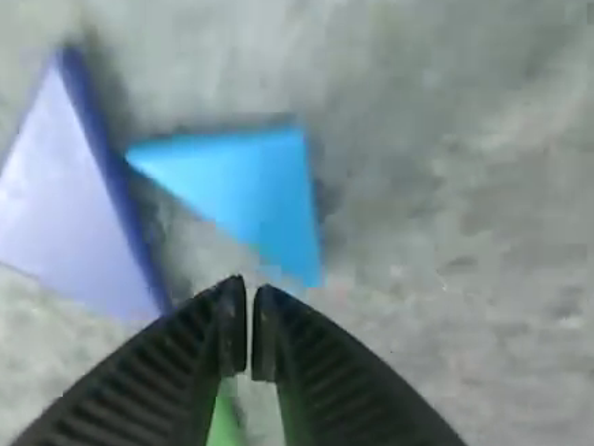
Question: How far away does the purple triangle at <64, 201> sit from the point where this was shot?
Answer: roughly 11.9 cm

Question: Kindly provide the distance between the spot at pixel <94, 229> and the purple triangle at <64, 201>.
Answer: roughly 0.8 cm

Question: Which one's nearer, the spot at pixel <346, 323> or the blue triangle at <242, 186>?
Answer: the blue triangle at <242, 186>

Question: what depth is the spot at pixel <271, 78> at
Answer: roughly 11.4 cm

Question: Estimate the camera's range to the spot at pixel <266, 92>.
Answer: roughly 11.5 cm

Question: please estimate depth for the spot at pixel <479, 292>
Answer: roughly 13.7 cm

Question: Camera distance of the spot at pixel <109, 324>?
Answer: roughly 14.6 cm

